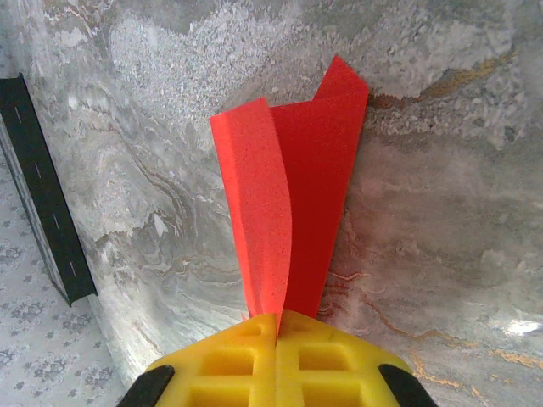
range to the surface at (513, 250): 7.9 centimetres
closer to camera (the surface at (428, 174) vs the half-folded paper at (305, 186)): The surface at (428, 174)
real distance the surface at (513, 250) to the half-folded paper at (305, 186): 6.0 centimetres
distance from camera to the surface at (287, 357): 6.7 centimetres
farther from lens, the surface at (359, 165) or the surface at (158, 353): The surface at (158, 353)
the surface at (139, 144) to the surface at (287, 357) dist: 20.2 centimetres
